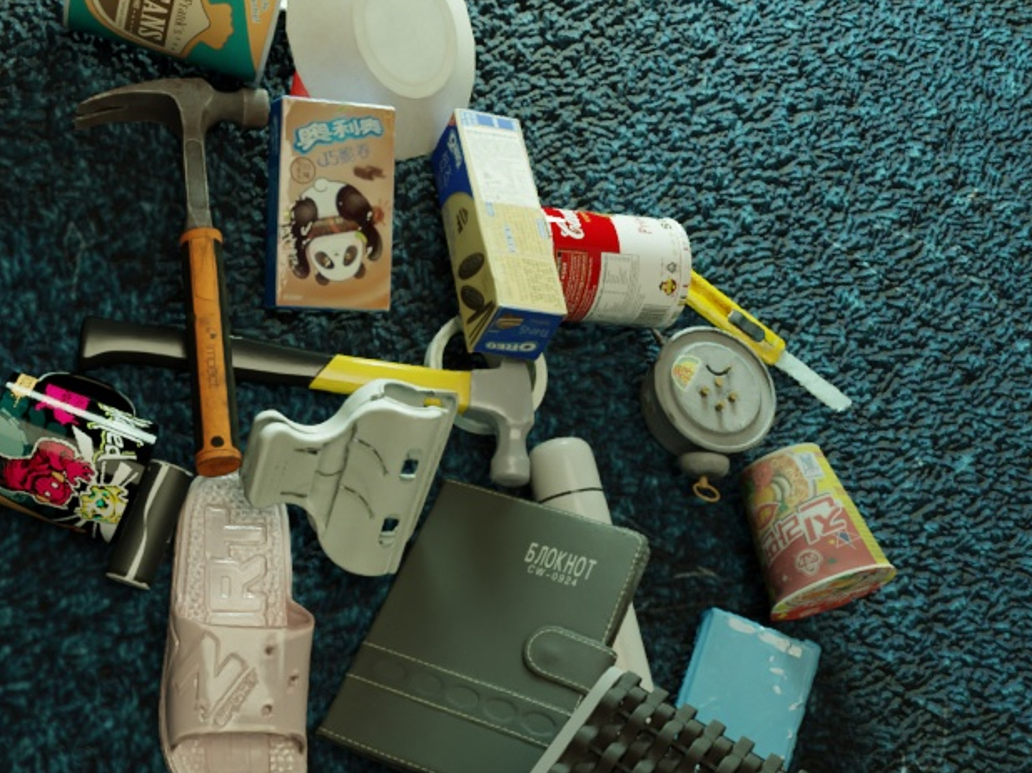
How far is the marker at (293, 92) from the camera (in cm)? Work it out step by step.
Edges: (298, 69), (272, 175)
Actual size parallel to the image plane ≈ 8.2 cm
Size in pixels = sqrt((298 - 272)^2 + (175 - 69)^2) = 109 px
Focal length ≈ 1530 px
Distance = focal length * actual size / size in pixels = 1530 * 8.2 / 109 = 115.1 cm
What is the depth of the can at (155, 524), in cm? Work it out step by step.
Edges: (171, 463), (125, 585)
Actual size parallel to the image plane ≈ 8.5 cm
Size in pixels = sqrt((171 - 125)^2 + (585 - 463)^2) = 130 px
Distance = focal length * actual size / size in pixels = 1530 * 8.5 / 130 = 100.0 cm
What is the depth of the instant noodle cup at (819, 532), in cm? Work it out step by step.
Edges: (787, 446), (837, 608)
Actual size parallel to the image plane ≈ 12.8 cm
Size in pixels = sqrt((837 - 787)^2 + (608 - 446)^2) = 170 px
Distance = focal length * actual size / size in pixels = 1530 * 12.8 / 170 = 115.2 cm
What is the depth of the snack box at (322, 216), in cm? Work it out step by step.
Edges: (334, 101), (327, 309)
Actual size parallel to the image plane ≈ 15.1 cm
Size in pixels = sqrt((334 - 327)^2 + (309 - 101)^2) = 208 px
Distance = focal length * actual size / size in pixels = 1530 * 15.1 / 208 = 111.1 cm
